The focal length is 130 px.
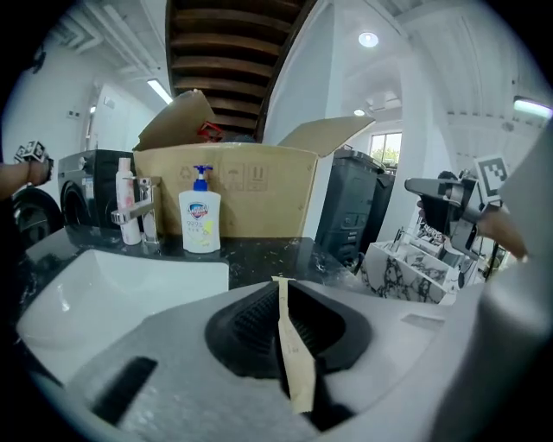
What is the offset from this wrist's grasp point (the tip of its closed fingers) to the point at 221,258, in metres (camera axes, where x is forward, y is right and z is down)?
(0.171, -0.143, 0.038)

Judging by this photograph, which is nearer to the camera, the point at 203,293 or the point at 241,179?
the point at 203,293

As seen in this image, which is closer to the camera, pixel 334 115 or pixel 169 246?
pixel 169 246

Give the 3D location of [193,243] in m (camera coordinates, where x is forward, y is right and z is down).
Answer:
(0.264, -0.196, 0.057)

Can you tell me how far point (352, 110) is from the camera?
3.917m

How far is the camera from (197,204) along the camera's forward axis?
0.792 ft

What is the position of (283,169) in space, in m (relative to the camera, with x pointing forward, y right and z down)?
(0.326, 0.011, -0.129)

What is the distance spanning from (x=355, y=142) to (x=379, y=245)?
6.270 metres

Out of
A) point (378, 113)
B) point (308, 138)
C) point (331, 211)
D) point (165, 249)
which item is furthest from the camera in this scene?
point (378, 113)

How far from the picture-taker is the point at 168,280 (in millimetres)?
186

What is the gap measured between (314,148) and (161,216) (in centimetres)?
51.7

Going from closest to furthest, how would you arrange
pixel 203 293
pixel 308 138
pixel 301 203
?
pixel 203 293
pixel 301 203
pixel 308 138

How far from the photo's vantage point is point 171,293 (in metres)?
0.167

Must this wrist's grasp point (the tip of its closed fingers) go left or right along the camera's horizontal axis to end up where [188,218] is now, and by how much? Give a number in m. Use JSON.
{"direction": "left", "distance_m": 0.201}

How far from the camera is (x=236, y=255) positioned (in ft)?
0.992

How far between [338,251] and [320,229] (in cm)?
25.0

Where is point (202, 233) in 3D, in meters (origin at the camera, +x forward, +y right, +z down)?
(0.264, -0.171, 0.032)

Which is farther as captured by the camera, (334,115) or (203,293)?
(334,115)

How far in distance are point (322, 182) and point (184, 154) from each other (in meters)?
0.613

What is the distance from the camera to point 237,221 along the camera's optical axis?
365 millimetres

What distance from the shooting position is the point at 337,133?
0.379 metres

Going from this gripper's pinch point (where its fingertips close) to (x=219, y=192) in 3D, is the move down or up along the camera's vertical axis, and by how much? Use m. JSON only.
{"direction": "up", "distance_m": 0.122}

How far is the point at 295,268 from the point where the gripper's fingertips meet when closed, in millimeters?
196

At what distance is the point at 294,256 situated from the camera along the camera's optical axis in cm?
33.9

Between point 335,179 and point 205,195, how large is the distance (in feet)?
2.716

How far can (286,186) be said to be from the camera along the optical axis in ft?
1.149

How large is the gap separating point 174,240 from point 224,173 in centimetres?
23.2
